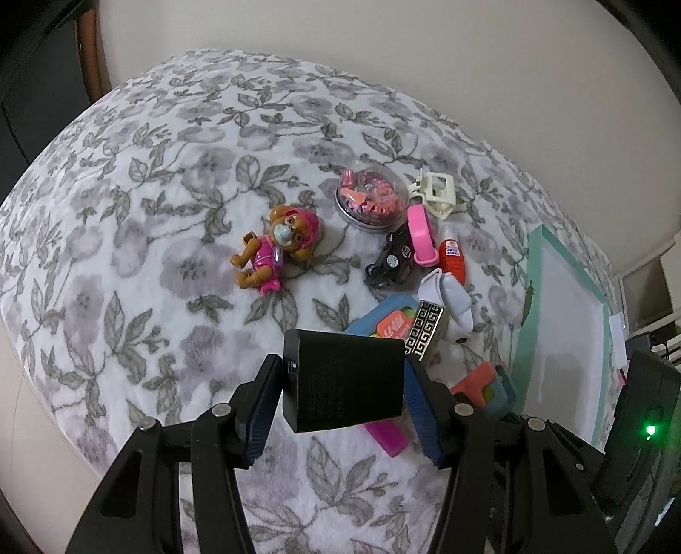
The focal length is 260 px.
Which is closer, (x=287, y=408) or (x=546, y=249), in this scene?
(x=287, y=408)

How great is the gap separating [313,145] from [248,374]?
0.841 feet

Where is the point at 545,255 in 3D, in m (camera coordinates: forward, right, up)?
(0.301, 0.308, 0.056)

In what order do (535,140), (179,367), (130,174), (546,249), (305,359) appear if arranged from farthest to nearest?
1. (535,140)
2. (546,249)
3. (130,174)
4. (179,367)
5. (305,359)

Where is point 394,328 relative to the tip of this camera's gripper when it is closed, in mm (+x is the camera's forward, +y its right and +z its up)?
(60, 41, 8)

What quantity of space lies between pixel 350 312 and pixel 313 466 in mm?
124

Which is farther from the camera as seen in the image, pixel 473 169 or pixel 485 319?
pixel 473 169

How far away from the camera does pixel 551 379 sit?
228 millimetres

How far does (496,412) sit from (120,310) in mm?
298

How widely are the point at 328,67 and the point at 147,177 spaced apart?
1.372 feet

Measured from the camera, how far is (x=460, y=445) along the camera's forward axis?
6.1 cm

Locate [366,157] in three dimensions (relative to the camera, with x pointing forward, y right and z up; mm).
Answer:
(287, 33, 165)

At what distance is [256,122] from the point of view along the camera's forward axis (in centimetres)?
27.7

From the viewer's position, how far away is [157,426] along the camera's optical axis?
0.06 meters

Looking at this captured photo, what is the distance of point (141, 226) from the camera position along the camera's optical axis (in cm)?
19.4

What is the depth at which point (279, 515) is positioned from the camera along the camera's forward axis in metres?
0.14

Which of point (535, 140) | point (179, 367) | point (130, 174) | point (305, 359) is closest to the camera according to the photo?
point (305, 359)

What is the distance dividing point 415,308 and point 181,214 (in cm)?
22.8

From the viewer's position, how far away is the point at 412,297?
0.677 feet

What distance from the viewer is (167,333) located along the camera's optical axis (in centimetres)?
17.1

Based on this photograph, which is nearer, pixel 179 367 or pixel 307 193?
pixel 179 367

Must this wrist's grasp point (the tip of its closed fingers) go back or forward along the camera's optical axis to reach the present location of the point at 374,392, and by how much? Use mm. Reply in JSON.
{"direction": "back", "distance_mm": 27}

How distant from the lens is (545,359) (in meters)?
0.24

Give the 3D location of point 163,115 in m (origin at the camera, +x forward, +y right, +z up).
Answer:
(0.259, -0.266, 0.268)

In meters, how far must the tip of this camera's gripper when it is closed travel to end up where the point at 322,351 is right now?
0.03

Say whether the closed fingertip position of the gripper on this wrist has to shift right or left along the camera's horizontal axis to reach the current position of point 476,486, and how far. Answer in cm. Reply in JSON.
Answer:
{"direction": "right", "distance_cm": 3.3}

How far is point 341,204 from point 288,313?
110 millimetres
